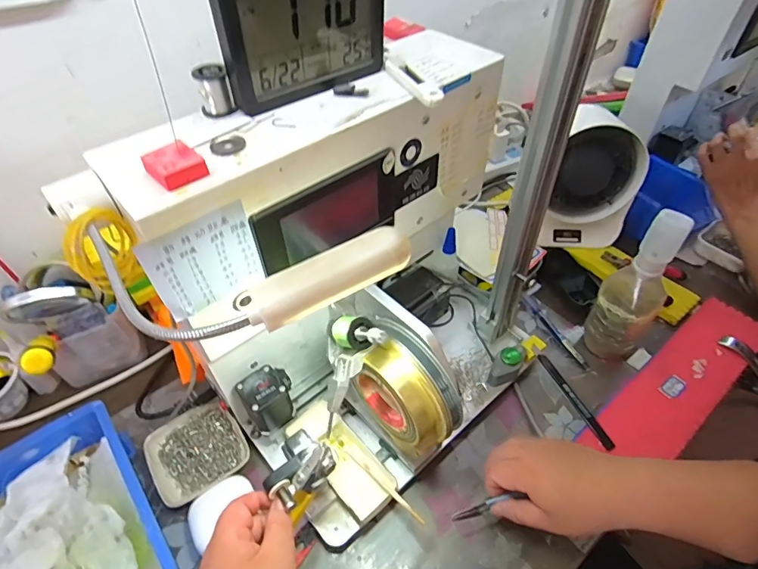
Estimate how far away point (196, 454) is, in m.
0.500
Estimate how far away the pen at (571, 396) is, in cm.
52.5
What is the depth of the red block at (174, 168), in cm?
29.1
